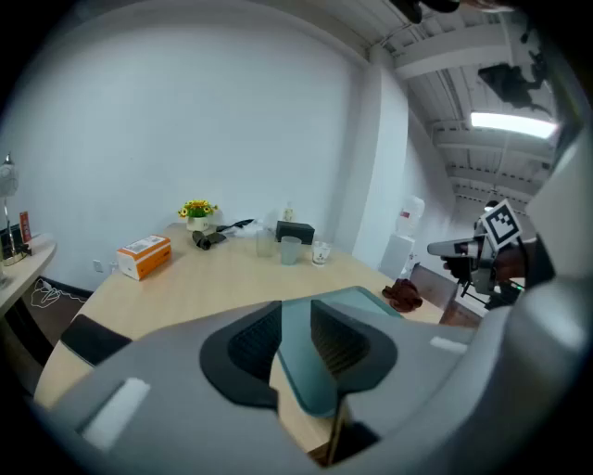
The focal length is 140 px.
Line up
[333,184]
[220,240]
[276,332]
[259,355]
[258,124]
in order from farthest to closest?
1. [333,184]
2. [258,124]
3. [220,240]
4. [276,332]
5. [259,355]

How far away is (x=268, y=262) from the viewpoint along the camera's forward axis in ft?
1.737

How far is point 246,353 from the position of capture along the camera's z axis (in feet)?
0.211

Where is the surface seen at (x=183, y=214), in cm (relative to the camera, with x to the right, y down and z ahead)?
(-57.2, -10.2, 58.9)

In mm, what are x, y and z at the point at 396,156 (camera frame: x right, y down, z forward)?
(948, -753, 1065)

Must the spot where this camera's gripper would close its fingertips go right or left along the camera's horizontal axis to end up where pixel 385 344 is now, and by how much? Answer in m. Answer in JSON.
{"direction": "right", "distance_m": 0.033}

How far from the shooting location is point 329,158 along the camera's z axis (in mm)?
1051

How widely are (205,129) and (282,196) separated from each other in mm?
661

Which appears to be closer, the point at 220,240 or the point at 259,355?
the point at 259,355

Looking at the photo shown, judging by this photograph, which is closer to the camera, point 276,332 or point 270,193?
point 276,332

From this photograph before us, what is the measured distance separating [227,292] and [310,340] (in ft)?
0.759

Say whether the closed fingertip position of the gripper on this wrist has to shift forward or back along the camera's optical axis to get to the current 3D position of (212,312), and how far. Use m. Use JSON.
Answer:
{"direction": "forward", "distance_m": 0.143}

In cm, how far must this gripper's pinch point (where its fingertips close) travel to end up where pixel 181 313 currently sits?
29.7

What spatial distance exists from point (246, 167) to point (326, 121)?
0.754 meters

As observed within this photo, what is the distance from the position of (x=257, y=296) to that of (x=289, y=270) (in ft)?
0.593

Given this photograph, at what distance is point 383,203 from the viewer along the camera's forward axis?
1149 mm

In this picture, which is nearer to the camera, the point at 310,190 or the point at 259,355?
the point at 259,355

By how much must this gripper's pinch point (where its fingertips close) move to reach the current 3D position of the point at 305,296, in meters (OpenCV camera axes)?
(0.015, 0.119, 0.261)

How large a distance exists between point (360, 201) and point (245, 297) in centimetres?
110.6

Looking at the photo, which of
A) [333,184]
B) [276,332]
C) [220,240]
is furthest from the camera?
[333,184]

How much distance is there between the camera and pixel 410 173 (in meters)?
1.724

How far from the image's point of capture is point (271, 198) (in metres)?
0.948

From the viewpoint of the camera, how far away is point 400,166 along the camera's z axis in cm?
112.8

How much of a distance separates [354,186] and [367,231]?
0.411 meters

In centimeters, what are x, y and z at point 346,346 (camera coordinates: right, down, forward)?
(2.9, 6.6, 6.7)

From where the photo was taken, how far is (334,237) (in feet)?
4.381

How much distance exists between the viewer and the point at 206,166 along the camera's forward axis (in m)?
0.695
